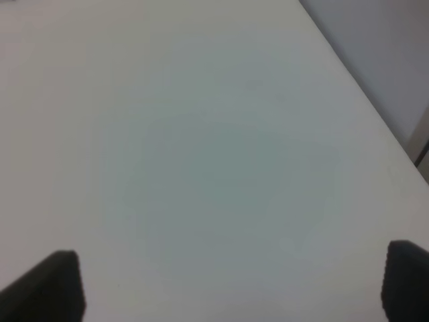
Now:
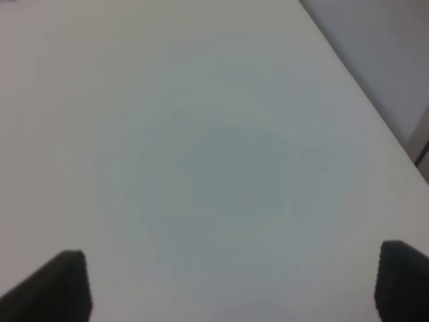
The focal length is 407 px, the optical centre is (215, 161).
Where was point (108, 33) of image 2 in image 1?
[106, 32]
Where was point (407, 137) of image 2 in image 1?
[407, 137]
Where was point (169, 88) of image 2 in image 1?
[168, 87]
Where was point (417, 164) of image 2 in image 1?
[417, 164]
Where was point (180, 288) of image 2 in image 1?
[178, 289]
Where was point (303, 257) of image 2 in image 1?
[303, 257]
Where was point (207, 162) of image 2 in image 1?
[206, 162]
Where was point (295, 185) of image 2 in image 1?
[294, 185]
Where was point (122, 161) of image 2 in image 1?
[120, 160]
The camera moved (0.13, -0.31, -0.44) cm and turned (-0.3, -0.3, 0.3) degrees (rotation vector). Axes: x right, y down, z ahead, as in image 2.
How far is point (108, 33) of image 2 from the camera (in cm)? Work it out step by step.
Same point in image 1: (106, 32)
Lens distortion: small
Without the rotation = (106, 32) rotated by (0.3, 0.3, -0.3) degrees = (107, 30)
Parallax in y = 30 − 33 = -3 px, too small to triangulate
Depth ≈ 56.7 cm
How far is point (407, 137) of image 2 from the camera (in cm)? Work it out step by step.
Same point in image 1: (407, 137)
Lens distortion: small
Without the rotation = (407, 137) rotated by (0.3, 0.3, -0.3) degrees = (410, 134)
Parallax in x = 410 − 407 = 3 px, too small to triangulate
Depth ≈ 43.9 cm
